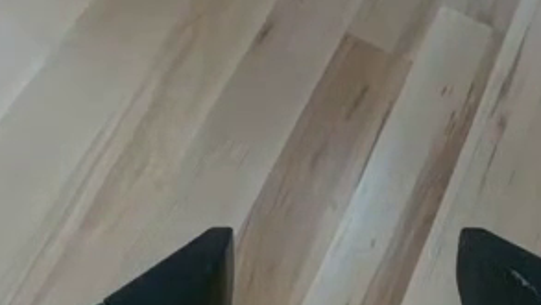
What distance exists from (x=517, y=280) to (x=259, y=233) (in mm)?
224

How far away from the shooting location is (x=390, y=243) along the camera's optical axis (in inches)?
11.99

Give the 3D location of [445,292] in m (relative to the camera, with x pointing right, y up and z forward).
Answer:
(0.089, -0.071, 0.297)

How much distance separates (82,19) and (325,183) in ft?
0.535

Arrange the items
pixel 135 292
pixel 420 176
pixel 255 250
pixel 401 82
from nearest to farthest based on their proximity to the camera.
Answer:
1. pixel 135 292
2. pixel 255 250
3. pixel 420 176
4. pixel 401 82

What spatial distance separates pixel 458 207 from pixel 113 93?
19.4cm

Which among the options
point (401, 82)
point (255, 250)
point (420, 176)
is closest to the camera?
point (255, 250)

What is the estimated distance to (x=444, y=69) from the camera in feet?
1.135

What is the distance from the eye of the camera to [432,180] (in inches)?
12.56

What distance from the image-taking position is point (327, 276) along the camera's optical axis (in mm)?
295

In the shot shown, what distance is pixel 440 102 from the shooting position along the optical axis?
33.7cm

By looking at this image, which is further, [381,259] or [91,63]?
[91,63]

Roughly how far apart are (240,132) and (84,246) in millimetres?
97

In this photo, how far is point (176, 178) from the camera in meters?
0.308

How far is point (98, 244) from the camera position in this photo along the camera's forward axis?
0.292 m

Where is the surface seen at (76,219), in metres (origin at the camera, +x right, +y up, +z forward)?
(-0.094, -0.032, 0.296)

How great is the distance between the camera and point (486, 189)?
32.0 cm

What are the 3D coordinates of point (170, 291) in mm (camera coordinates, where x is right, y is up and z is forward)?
(-13, -18, 79)

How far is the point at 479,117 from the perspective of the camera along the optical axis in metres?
0.336

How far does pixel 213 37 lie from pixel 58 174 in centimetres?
11.2

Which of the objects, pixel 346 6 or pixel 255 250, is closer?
pixel 255 250

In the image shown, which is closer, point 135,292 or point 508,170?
point 135,292

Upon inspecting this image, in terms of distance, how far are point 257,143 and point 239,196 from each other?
0.103 ft
